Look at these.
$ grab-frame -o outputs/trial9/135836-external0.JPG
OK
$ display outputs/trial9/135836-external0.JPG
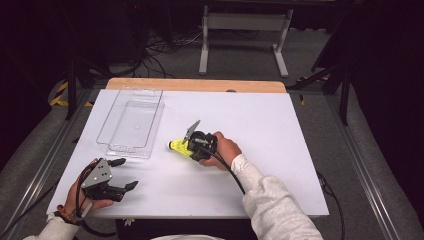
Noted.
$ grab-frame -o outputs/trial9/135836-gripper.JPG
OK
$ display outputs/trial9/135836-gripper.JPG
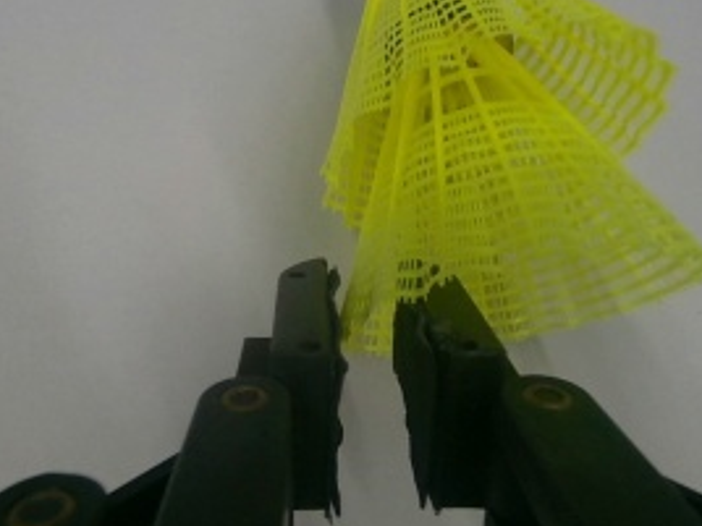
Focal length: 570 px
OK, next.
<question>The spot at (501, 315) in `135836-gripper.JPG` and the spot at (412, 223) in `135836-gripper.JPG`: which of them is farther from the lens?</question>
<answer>the spot at (501, 315) in `135836-gripper.JPG`</answer>
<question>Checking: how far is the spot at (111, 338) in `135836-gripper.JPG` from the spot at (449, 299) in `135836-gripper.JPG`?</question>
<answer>about 7.8 centimeters</answer>
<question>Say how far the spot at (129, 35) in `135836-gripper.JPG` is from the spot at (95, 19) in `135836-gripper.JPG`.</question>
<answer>about 0.9 centimeters</answer>
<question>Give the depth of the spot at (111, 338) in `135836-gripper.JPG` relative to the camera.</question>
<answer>about 12.4 centimeters</answer>
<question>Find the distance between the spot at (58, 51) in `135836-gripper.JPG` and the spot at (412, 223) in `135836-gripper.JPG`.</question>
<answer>about 10.1 centimeters</answer>
